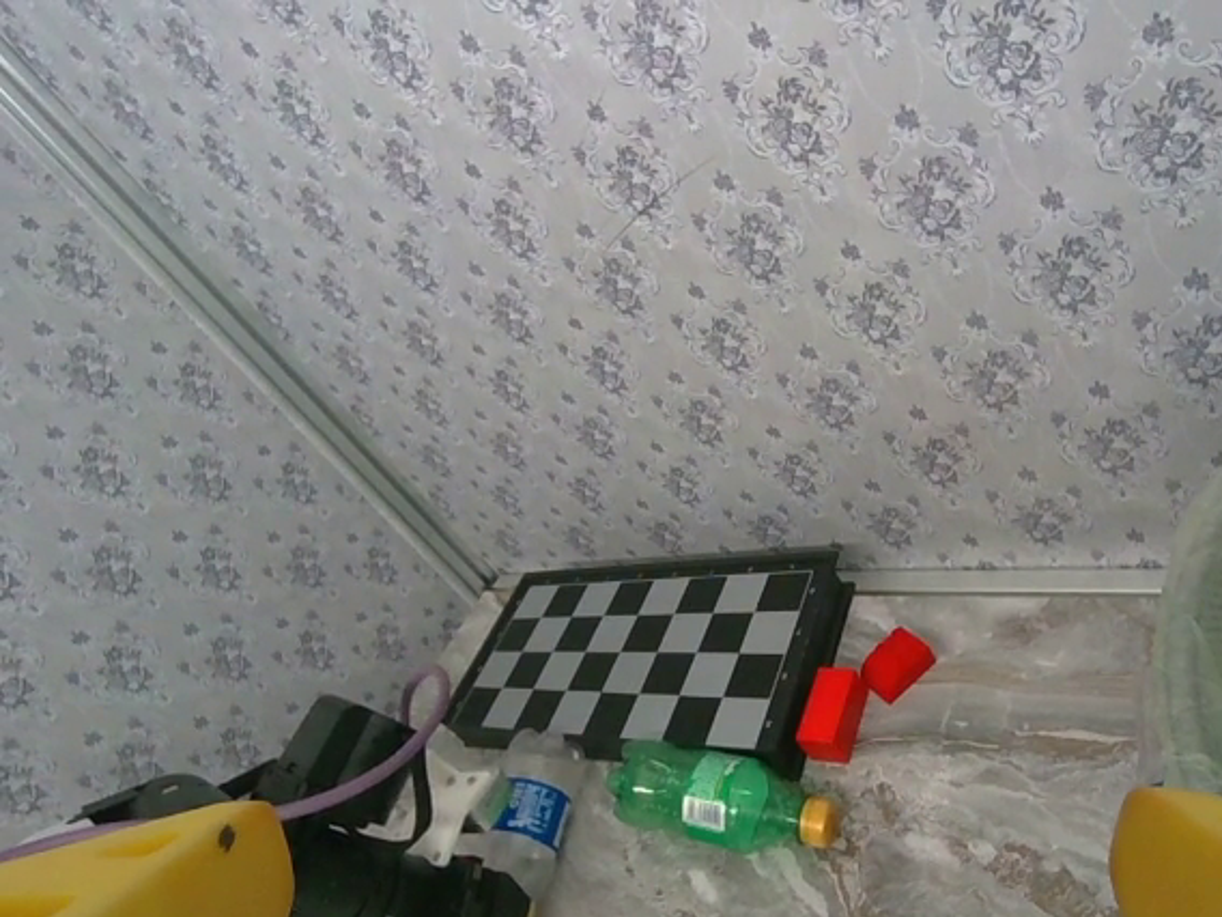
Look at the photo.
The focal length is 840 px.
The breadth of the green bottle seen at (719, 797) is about 6 cm.
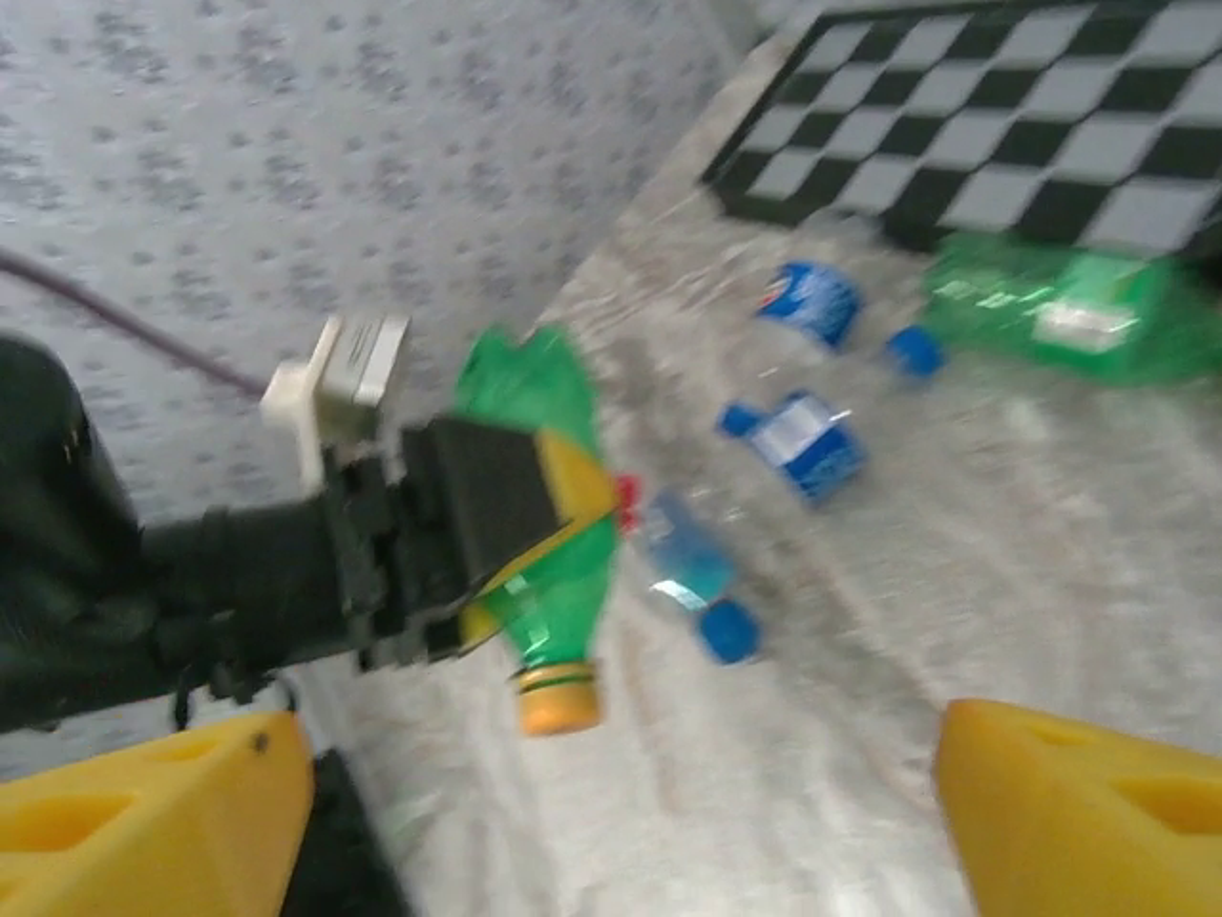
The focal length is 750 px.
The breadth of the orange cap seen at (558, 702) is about 3 cm.
